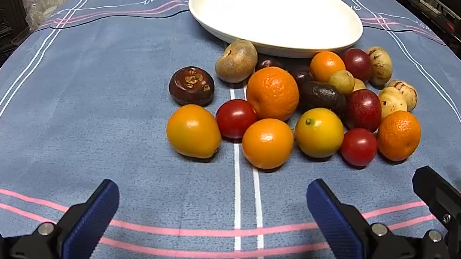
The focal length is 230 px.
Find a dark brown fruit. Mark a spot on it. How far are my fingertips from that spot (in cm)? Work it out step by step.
Where the fingertips would meet: at (211, 174), depth ≈ 13.1 cm
Dark brown fruit: at (192, 83), depth ≈ 20.6 cm
Ahead = object depth − fingertip depth = 20.6 − 13.1 = 7.5 cm
Right of the fingertips ≈ -1.7 cm
Down from the fingertips ≈ -6.2 cm
Straight-line distance = √(ahead² + right² + down²) = √(7.5² + (-1.7)² + (-6.2)²) = 9.9 cm
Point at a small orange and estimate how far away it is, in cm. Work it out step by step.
Position in the image: (273, 95)
Edge pixels: (246, 91), (299, 94)
Size in pixels = √((299 − 246)² + (94 − 91)²) = 53 px
Actual size ≈ 4.2 cm
Distance = focal length × actual size ÷ size in pixels = 230 × 4.2 ÷ 53 = 18.2 cm
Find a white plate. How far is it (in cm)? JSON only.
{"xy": [290, 19], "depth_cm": 31.7}
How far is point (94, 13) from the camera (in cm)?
36.9
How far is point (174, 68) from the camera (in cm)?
25.0
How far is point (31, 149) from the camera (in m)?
0.180
